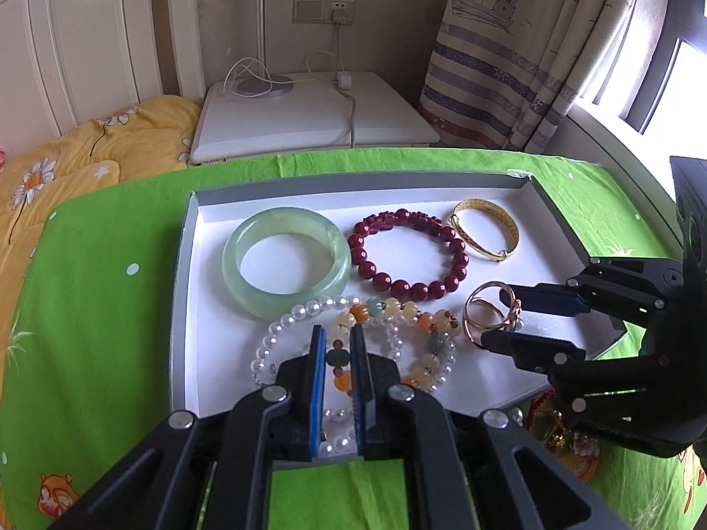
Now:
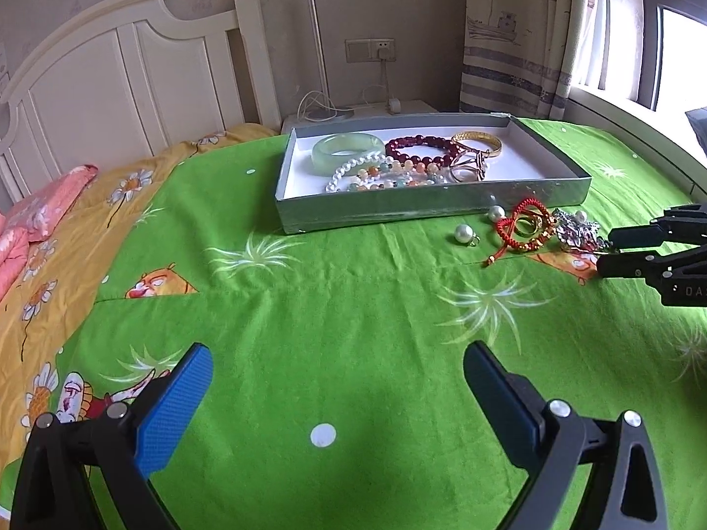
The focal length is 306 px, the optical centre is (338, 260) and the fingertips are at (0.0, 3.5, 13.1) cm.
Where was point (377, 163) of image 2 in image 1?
[343, 316]
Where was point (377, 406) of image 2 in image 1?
out of view
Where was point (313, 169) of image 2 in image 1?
[227, 293]
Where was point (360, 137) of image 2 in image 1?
[308, 218]
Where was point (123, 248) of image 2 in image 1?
[3, 403]
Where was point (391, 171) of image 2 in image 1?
[367, 321]
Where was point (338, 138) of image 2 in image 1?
[268, 218]
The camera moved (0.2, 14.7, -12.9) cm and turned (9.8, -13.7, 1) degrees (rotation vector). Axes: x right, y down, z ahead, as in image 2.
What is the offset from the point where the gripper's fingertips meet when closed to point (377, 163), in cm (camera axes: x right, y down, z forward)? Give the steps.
In image 1: (343, 316)
Lens distortion: small
Corrected for the turn = (343, 316) rotated by (-9.8, 13.7, -1) degrees = (422, 375)
Disparity in y = 375 - 163 = 212 px
Pixels from centre = 375 - 260 = 115 px
Depth = (focal length * move down - pixels from centre * move ahead) / disparity = (306 * 14.7 - 115 * (-12.9)) / 212 = (4498.2 - (-1483.5)) / 212 = 5981.7 / 212 = 28.2 cm
Right of the camera ~ 3.8 cm
Down from the camera ~ -9.3 cm
From the fingertips = (right, down, depth) - fingertips = (3.8, -9.3, 28.2) - (0.0, 3.5, 13.1) = (3.8, -12.8, 15.1) cm
If I closed now, would that point be between the fingertips? no
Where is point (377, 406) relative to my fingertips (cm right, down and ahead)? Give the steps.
In image 1: out of view, so can't triangulate
Estimated depth ~ 13.7 cm
Right of the camera ~ 1.9 cm
Down from the camera ~ 7.1 cm
From the fingertips = (right, down, depth) - fingertips = (1.9, 7.1, 13.7) - (0.0, 3.5, 13.1) = (1.9, 3.6, 0.6) cm
If I closed now, would that point be between the fingertips? no
